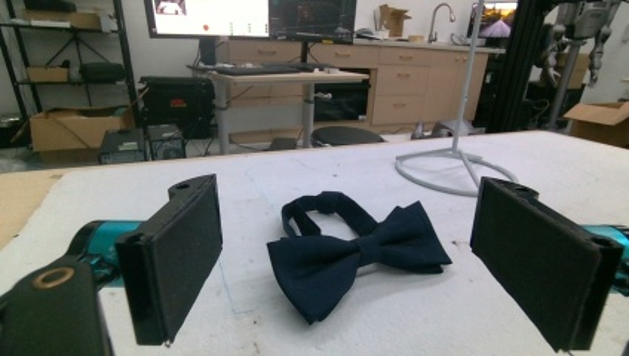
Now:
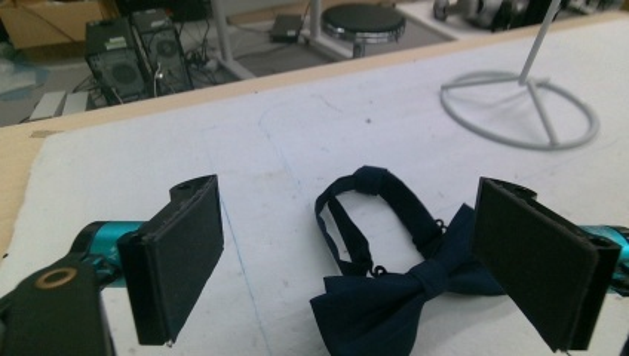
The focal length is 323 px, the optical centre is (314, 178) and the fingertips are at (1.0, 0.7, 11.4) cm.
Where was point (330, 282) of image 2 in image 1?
[285, 238]
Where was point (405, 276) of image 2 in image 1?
[346, 241]
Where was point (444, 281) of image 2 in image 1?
[376, 247]
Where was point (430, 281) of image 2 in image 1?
[365, 245]
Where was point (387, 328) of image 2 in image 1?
[329, 273]
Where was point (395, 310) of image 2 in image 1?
[335, 262]
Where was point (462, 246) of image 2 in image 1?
[393, 228]
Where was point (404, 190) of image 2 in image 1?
[355, 206]
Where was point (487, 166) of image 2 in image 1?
[427, 203]
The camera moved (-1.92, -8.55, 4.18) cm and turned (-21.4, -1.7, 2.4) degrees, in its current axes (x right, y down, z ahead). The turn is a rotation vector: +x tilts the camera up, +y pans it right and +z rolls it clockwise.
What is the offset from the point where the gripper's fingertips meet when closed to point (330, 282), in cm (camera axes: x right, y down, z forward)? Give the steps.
Same point in image 1: (285, 238)
Lens distortion: small
Corrected for the turn = (285, 238) rotated by (21.4, 1.7, -2.4) degrees = (295, 117)
Parallax in y = 117 - 282 = -165 px
Pixels from centre = 117 - 178 = -61 px
Depth = (focal length · move down - pixels from centre · move ahead) / parallax = (323 · (-8.55) - (-61) · 4.18) / (-165) = (-2761.65 - (-254.98)) / (-165) = -2506.67 / (-165) = 15.2 cm
Right of the camera = (x - centre x) · depth / focal length = (330 - 314) · 15.2 / 323 = 0.8 cm
Down from the camera = (y - centre y) · depth / focal length = (282 - 178) · 15.2 / 323 = 4.9 cm
From the fingertips = (right, down, depth) - fingertips = (0.8, 4.9, 15.2) - (1.0, 0.7, 11.4) = (-0.2, 4.2, 3.8) cm
Between the fingers? no
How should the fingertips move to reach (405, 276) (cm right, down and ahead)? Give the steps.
Same point in image 1: (346, 241)
Lens distortion: small
Corrected for the turn = (346, 241) rotated by (21.4, 1.7, -2.4) degrees = (356, 117)
Parallax in y = 117 - 276 = -159 px
Pixels from centre = 117 - 178 = -61 px
Depth = (focal length · move down - pixels from centre · move ahead) / parallax = (323 · (-8.55) - (-61) · 4.18) / (-159) = (-2761.65 - (-254.98)) / (-159) = -2506.67 / (-159) = 15.8 cm
Right of the camera = (x - centre x) · depth / focal length = (405 - 314) · 15.8 / 323 = 4.5 cm
Down from the camera = (y - centre y) · depth / focal length = (276 - 178) · 15.8 / 323 = 4.8 cm
From the fingertips = (right, down, depth) - fingertips = (4.5, 4.8, 15.8) - (1.0, 0.7, 11.4) = (3.5, 4.1, 4.4) cm
Between the fingers? no
